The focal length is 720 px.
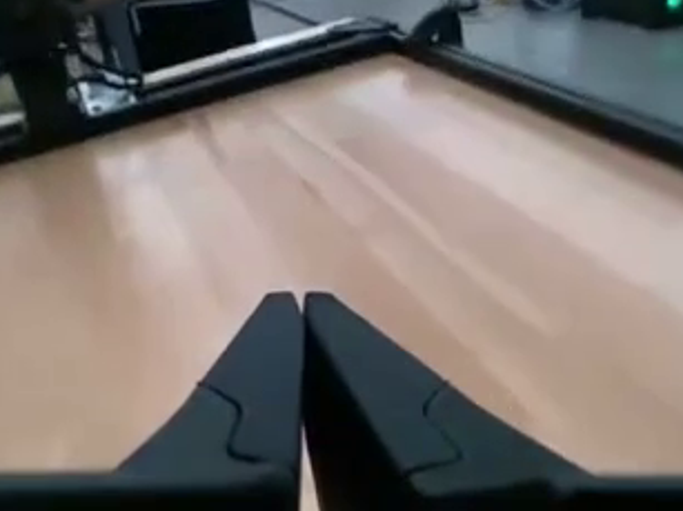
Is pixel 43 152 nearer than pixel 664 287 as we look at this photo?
No

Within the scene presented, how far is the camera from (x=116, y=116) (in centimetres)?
70.9

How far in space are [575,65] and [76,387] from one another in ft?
10.468

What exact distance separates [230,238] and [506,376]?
21.3 cm

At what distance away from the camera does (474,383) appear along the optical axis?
12.89 inches

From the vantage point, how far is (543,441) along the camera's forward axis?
295 mm

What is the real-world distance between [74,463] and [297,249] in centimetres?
19.0

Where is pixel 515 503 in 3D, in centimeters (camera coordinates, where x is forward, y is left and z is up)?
(4.5, -1.0, -1.5)

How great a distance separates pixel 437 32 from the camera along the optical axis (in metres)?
0.796

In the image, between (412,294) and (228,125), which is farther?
(228,125)

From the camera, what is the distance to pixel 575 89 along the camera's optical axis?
1.883ft

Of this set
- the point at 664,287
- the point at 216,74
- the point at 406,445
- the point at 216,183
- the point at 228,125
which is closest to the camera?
the point at 406,445

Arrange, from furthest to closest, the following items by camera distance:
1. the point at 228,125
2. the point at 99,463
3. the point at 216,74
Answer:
the point at 216,74 → the point at 228,125 → the point at 99,463

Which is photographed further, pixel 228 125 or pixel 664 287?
pixel 228 125

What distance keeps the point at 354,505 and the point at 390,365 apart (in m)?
0.015

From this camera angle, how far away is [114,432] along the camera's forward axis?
0.324m

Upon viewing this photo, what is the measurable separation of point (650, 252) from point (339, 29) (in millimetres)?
508

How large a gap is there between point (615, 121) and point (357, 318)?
18.67 inches

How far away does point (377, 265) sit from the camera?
420 mm

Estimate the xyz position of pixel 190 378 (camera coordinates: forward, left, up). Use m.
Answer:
(0.352, 0.075, -0.061)

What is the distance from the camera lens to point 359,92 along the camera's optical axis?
27.20 inches

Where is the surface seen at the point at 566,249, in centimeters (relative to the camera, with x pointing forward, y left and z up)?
(40.9, -11.8, 0.4)

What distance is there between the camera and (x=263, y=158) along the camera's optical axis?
1.916ft
